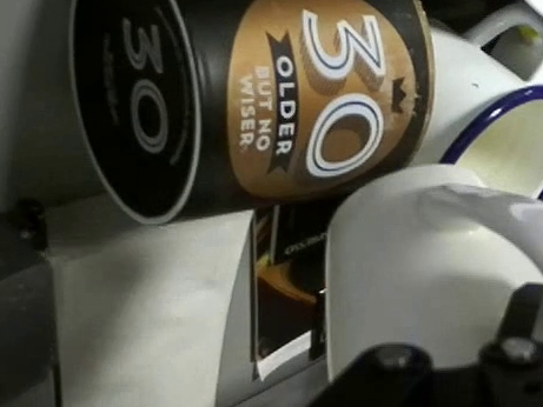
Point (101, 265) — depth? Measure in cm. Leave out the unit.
32.9

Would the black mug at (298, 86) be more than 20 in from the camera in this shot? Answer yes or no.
No

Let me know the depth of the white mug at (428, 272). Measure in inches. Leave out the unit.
7.1

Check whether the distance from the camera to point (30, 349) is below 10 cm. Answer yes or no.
No

